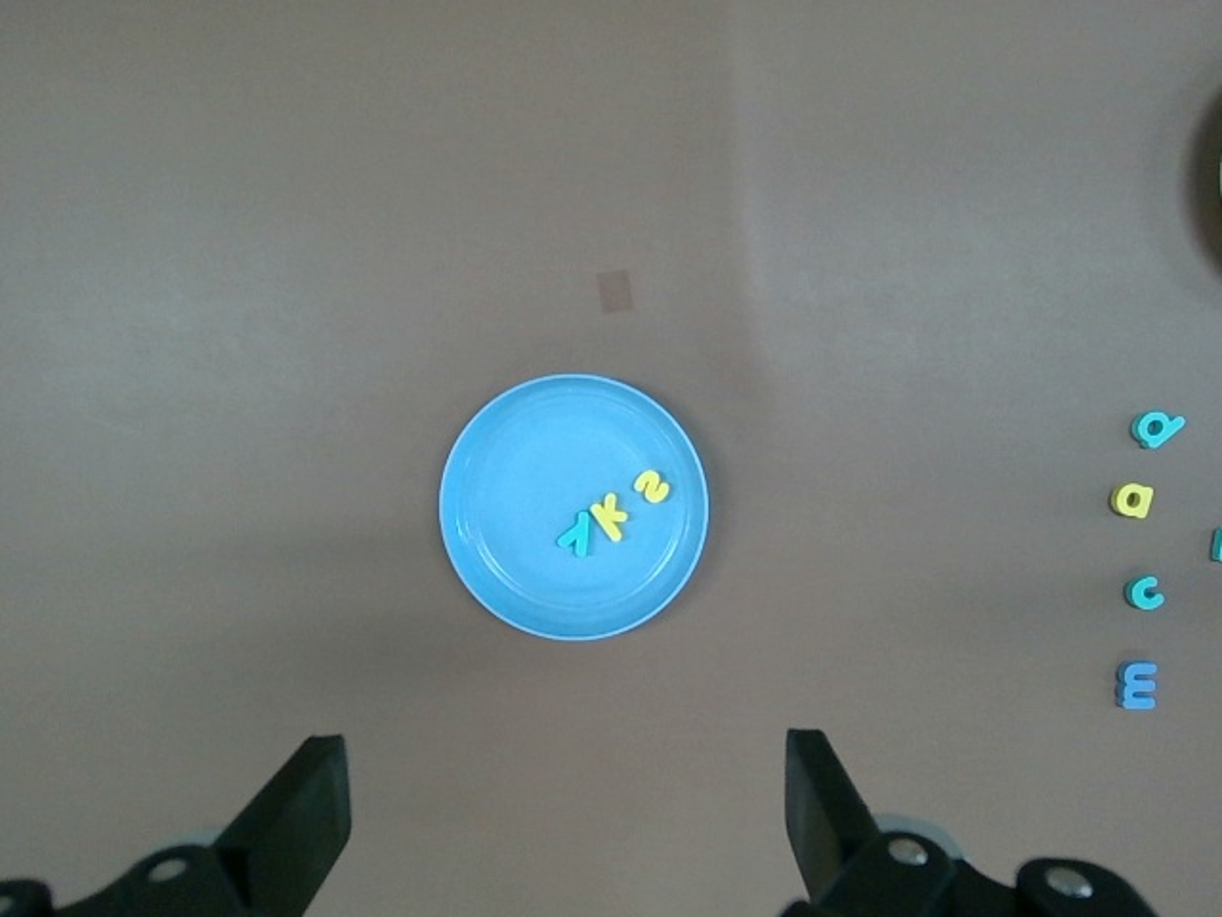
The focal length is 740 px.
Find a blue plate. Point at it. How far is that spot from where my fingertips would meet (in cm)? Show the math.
Where the fingertips would meet: at (570, 746), depth ≈ 16.4 cm
Blue plate: at (537, 463), depth ≈ 55.9 cm
Ahead = object depth - fingertip depth = 55.9 - 16.4 = 39.5 cm
Right of the fingertips ≈ -5.0 cm
Down from the fingertips ≈ -6.5 cm
Straight-line distance = √(ahead² + right² + down²) = √(39.5² + (-5.0)² + (-6.5)²) = 40.3 cm
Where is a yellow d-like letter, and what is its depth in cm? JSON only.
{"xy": [1131, 497], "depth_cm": 55.1}
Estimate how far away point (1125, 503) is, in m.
0.550
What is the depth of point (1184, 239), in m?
0.537
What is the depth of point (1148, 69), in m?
0.526
